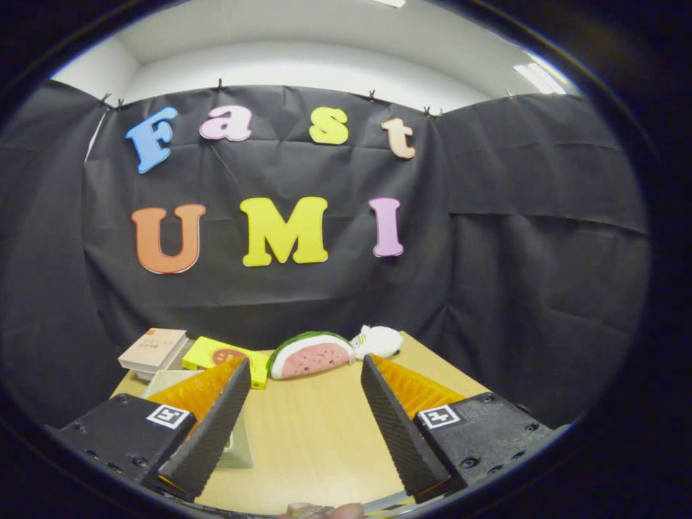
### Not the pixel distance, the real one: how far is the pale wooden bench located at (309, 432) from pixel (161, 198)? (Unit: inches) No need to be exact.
~41 inches

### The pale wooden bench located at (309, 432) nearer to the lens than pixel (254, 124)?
yes

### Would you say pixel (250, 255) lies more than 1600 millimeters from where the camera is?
no

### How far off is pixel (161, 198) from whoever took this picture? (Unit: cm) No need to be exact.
~67 centimeters

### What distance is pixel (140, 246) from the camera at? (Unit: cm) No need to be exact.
~65 centimeters

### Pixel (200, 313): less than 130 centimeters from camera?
yes

